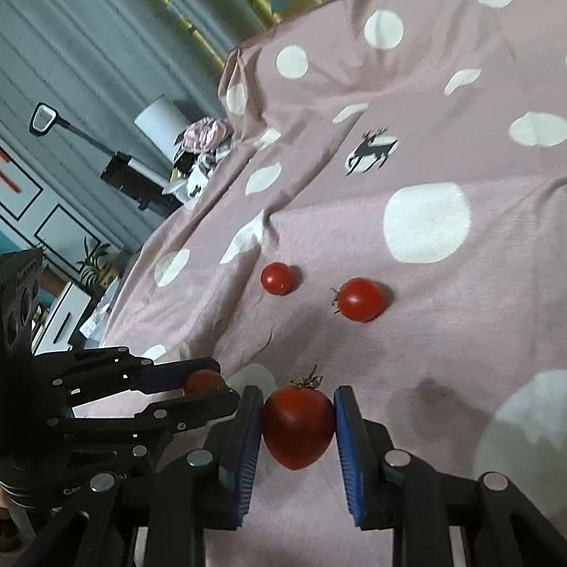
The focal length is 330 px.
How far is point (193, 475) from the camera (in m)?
0.067
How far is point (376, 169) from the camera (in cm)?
31.7
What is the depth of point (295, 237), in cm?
29.8
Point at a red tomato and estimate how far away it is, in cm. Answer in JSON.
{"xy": [277, 277], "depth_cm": 27.4}
